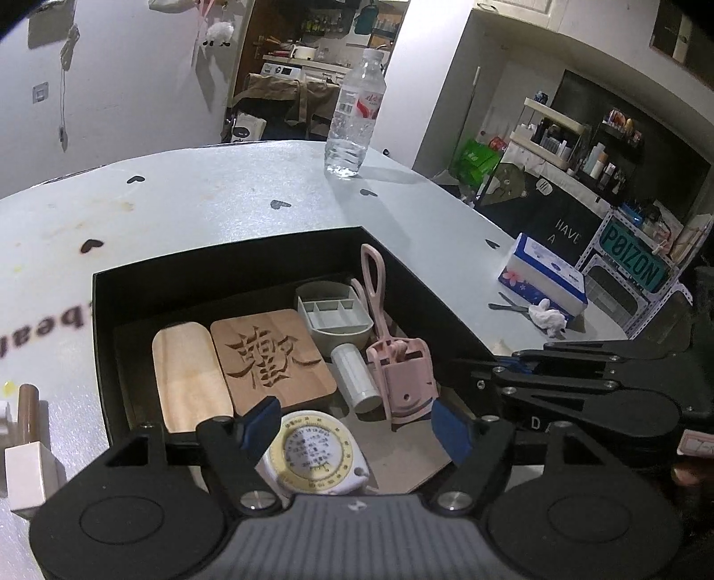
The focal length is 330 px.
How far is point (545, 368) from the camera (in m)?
0.18
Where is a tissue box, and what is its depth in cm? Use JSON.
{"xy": [534, 272], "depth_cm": 35.7}
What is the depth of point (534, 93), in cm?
134.3
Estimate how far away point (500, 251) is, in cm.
46.1
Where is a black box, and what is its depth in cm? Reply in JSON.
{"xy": [209, 284], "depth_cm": 20.1}
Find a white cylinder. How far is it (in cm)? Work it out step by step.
Pixel: (355, 383)
Edge pixels: (338, 345), (368, 411)
Apparent size = sqrt((368 - 338)**2 + (411 - 345)**2) = 72 px
True size ~ 4.7 cm
Distance = focal length * true size / apparent size = 330 * 4.7 / 72 = 21.5 cm
